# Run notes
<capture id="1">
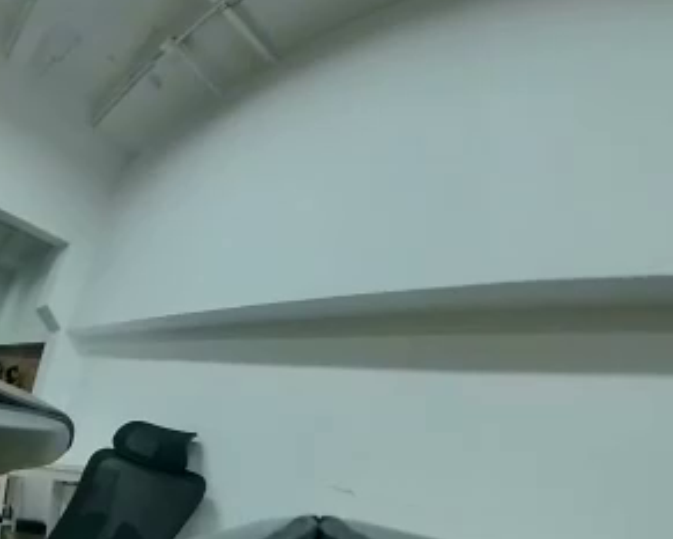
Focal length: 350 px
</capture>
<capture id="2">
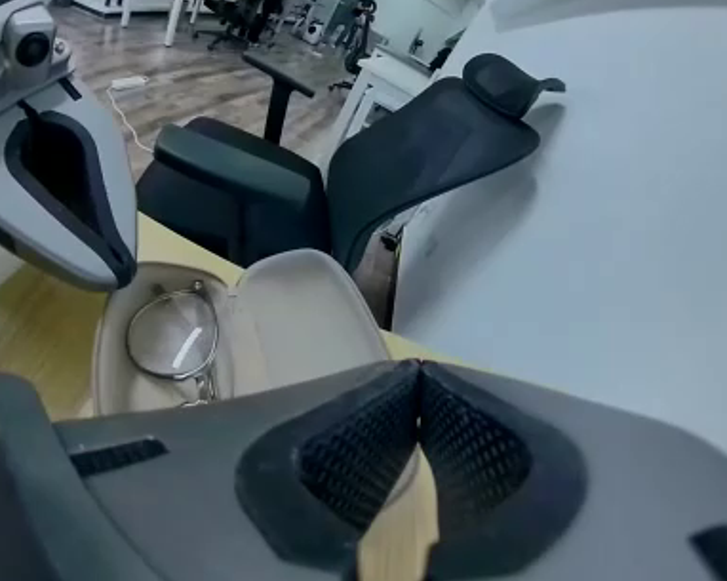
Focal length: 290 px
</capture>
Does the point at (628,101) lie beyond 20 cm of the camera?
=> Yes.
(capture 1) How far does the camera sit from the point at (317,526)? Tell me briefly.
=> Around 9 cm.
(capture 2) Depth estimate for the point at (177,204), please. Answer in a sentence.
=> It's 53 cm away.
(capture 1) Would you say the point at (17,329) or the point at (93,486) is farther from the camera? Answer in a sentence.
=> My answer is the point at (17,329).
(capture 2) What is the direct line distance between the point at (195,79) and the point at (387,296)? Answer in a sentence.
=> It's about 210 cm.
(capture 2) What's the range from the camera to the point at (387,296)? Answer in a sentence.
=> The point at (387,296) sits about 130 cm away.
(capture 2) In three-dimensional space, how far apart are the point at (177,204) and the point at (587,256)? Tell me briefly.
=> Estimated: 74 cm.
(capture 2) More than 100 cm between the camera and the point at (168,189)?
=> No.
